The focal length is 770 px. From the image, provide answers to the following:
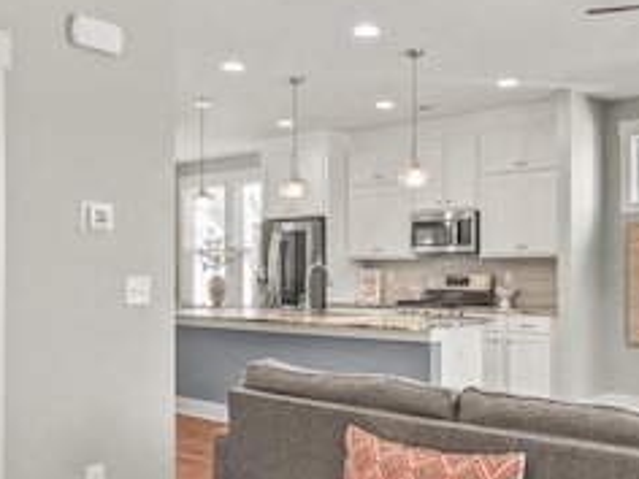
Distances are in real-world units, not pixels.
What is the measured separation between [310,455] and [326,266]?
5.53m

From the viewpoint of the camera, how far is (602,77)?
226 inches

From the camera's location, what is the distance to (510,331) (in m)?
6.36

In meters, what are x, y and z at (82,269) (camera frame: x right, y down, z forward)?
(-0.98, 0.13, 3.34)

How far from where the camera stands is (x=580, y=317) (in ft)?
20.1

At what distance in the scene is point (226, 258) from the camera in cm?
942

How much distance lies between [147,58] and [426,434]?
2238mm

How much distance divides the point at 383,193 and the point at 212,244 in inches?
114

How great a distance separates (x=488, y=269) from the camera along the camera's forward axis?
7.29 metres

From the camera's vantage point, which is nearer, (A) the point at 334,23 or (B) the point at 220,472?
(B) the point at 220,472

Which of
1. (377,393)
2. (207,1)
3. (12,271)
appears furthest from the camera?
(207,1)

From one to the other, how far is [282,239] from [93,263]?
5062mm

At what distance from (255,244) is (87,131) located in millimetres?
5818

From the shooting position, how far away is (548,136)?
6480 mm

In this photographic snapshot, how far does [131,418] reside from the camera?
3.48 metres

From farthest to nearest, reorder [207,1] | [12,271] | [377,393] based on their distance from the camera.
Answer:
[207,1] > [12,271] > [377,393]

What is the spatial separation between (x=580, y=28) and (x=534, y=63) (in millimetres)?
813

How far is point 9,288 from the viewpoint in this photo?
122 inches

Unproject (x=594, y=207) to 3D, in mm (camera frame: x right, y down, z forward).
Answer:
(2331, -264, 6380)

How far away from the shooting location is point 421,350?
4838 millimetres

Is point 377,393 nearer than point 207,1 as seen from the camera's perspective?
Yes

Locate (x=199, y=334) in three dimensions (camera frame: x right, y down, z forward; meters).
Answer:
(-0.98, 0.81, 6.51)
